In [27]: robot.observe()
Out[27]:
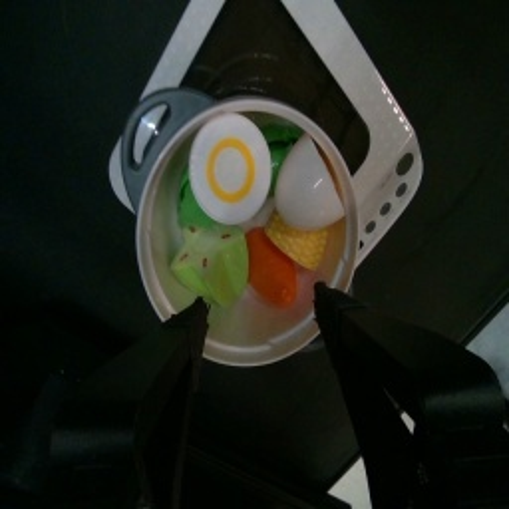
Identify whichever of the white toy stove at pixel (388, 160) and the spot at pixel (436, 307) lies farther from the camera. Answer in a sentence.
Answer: Of the pair the white toy stove at pixel (388, 160) and the spot at pixel (436, 307), the one farther out is the spot at pixel (436, 307).
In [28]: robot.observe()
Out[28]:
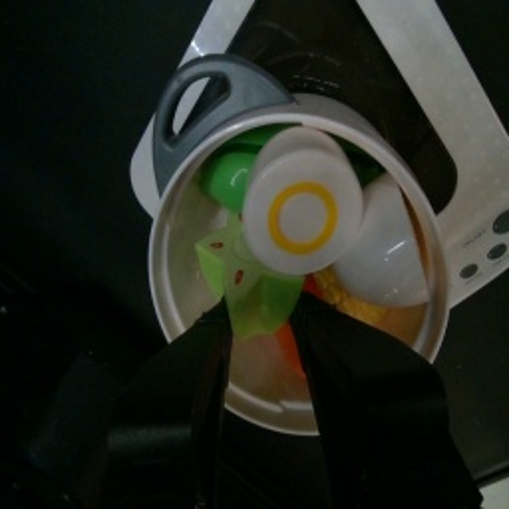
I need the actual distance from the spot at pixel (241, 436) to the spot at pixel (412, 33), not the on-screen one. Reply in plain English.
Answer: Straight-line distance, the spot at pixel (241, 436) to the spot at pixel (412, 33): 29.4 centimetres.
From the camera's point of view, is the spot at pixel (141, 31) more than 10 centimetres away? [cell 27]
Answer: Yes.
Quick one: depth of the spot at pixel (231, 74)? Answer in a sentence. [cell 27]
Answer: The spot at pixel (231, 74) appears at a camera distance of 21.4 centimetres.
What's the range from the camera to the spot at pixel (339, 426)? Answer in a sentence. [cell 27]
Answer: The spot at pixel (339, 426) is at a depth of 36.5 centimetres.
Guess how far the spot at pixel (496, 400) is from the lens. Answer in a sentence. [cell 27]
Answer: The image puts the spot at pixel (496, 400) at a depth of 7.2 centimetres.
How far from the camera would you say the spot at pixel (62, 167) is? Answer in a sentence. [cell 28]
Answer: Seen from the camera, the spot at pixel (62, 167) lies at a depth of 24.0 centimetres.
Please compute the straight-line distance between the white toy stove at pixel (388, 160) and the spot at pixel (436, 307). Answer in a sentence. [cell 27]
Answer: In the real scene, the white toy stove at pixel (388, 160) and the spot at pixel (436, 307) are separated by 14.1 centimetres, point to point.
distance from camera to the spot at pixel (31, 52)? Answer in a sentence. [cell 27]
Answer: The depth of the spot at pixel (31, 52) is 20.8 centimetres.
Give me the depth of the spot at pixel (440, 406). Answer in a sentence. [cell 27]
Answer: The distance from the camera to the spot at pixel (440, 406) comes out to 7.1 centimetres.
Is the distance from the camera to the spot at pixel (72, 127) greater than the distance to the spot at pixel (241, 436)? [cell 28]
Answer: No.
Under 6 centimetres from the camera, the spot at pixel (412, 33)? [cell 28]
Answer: No.
